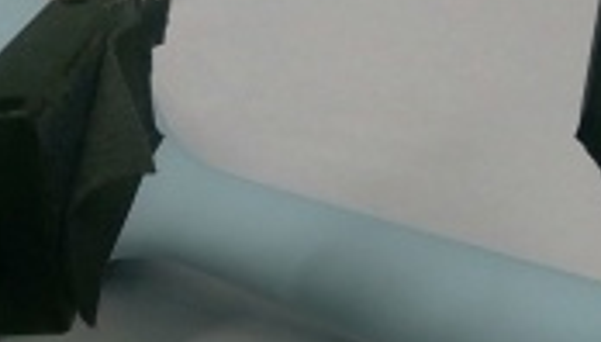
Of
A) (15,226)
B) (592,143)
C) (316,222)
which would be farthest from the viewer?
(316,222)

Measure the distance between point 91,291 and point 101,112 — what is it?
21mm

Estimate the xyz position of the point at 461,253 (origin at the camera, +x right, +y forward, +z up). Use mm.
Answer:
(30, 141, -15)

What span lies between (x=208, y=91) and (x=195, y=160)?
5.2 cm

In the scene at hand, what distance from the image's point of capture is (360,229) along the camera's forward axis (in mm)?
141

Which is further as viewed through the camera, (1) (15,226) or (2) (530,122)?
(2) (530,122)

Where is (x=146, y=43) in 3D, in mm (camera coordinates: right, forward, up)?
(-22, 107, 18)

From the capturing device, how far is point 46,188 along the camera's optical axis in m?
0.077

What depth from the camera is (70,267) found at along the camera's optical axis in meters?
0.084

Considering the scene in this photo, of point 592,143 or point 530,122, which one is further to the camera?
point 530,122

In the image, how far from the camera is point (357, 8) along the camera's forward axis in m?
0.217

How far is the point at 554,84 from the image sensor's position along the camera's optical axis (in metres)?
0.208

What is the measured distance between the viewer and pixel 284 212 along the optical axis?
0.462 ft

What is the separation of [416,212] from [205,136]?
55mm

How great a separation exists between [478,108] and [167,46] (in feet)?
0.281

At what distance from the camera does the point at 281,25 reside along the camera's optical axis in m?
0.210

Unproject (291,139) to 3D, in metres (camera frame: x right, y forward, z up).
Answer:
(-0.002, 0.189, 0.008)

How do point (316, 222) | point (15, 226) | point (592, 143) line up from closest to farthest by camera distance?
point (15, 226) < point (592, 143) < point (316, 222)

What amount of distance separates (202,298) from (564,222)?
88 mm

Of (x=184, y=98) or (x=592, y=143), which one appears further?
(x=184, y=98)

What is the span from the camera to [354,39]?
21.0 cm

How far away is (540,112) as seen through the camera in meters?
0.202

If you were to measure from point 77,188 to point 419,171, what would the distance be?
0.377 feet
